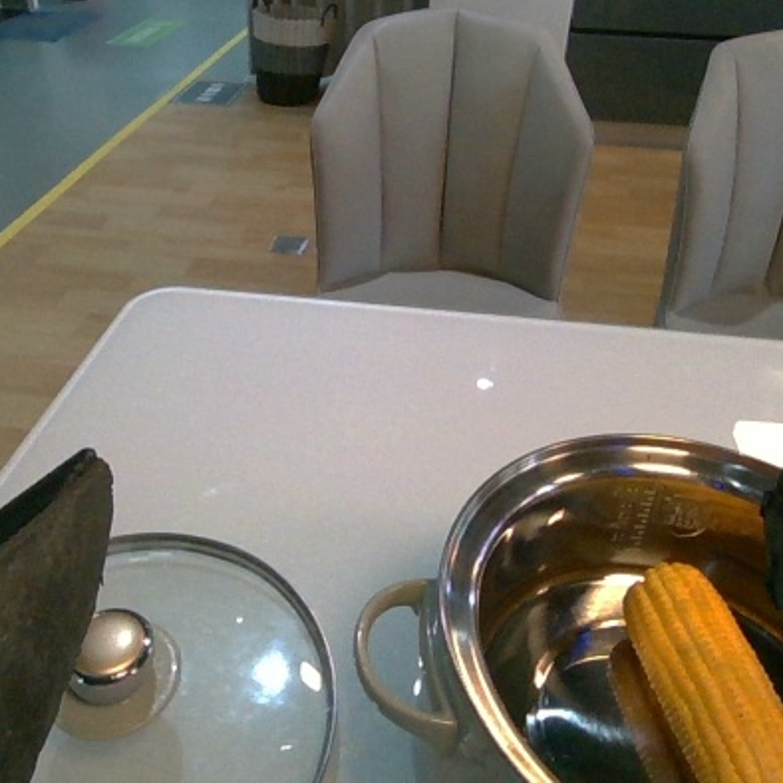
planar end effector move to the corn at pixel (712, 674): Right 140 millimeters; down 228 millimeters.
the pot at pixel (464, 640) along-axis offset from fingertips: 151 millimeters.
the pot at pixel (464, 640) side relative to gripper (left/right): Right.
